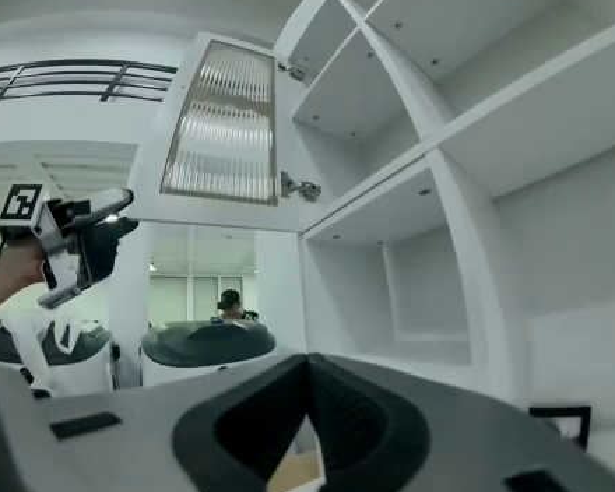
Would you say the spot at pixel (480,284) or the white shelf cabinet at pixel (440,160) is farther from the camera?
white shelf cabinet at pixel (440,160)
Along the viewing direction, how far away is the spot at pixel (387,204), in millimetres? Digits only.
277
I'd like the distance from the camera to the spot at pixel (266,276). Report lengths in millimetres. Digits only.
1281
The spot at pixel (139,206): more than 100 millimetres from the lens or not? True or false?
true
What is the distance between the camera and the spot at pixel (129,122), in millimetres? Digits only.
1271
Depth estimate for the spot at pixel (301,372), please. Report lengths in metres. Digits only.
0.098
